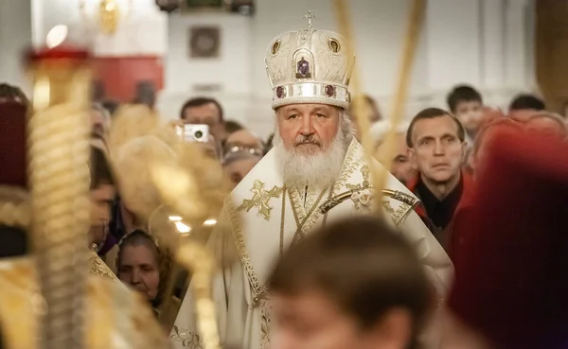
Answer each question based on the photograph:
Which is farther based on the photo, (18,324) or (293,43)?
(293,43)

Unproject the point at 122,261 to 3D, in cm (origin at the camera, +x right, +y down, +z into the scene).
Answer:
(-57, 31, 648)

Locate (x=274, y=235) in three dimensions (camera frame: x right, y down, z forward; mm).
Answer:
(-32, 197, 5883)

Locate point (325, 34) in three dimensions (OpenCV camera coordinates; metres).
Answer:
(0.14, -0.48, 6.31)

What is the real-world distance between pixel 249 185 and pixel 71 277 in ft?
12.4

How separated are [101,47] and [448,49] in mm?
1896

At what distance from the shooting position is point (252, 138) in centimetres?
786

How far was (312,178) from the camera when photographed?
5849 millimetres

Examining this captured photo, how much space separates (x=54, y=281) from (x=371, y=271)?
39 cm

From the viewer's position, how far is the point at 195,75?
967 cm

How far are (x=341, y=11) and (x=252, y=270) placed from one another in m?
1.13

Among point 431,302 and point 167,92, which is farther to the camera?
point 167,92

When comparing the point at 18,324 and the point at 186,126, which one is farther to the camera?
the point at 186,126

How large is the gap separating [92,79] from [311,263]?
0.38 m

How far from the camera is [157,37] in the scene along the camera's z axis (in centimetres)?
929

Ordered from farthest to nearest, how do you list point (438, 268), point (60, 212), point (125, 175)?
1. point (125, 175)
2. point (438, 268)
3. point (60, 212)

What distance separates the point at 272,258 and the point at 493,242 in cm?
330

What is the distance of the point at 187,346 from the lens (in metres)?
5.78

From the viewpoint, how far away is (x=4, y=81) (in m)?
5.65

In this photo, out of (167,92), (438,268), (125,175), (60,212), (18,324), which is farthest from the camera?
(167,92)

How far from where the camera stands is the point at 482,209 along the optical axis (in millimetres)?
2426

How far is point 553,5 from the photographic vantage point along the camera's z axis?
884 cm

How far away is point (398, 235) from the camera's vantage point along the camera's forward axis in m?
2.31
